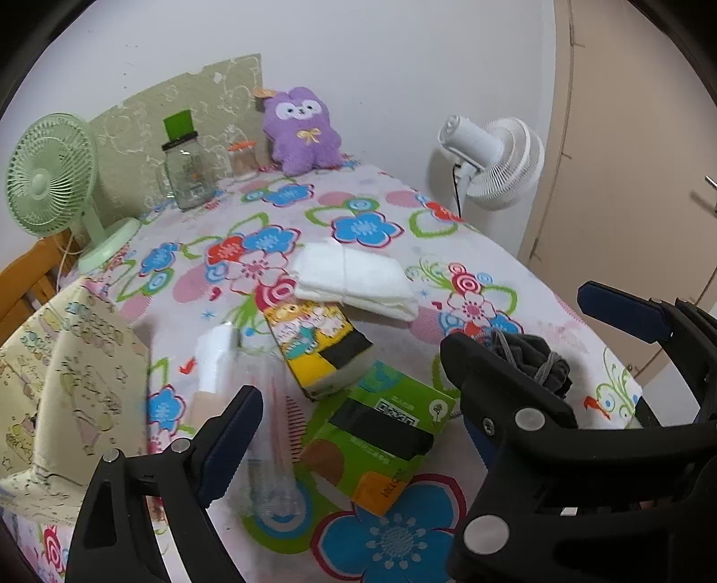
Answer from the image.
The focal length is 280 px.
Operator: Please compute the straight-line distance between the white folded cloth at (354,280) and the yellow pack at (314,345).
Robot: 5 cm
Operator: Give me the longest visible dimension of the white folded cloth.
Robot: 9 cm
Operator: How far is the purple plush toy at (300,130) to the green box at (386,431)?
Robot: 51 cm
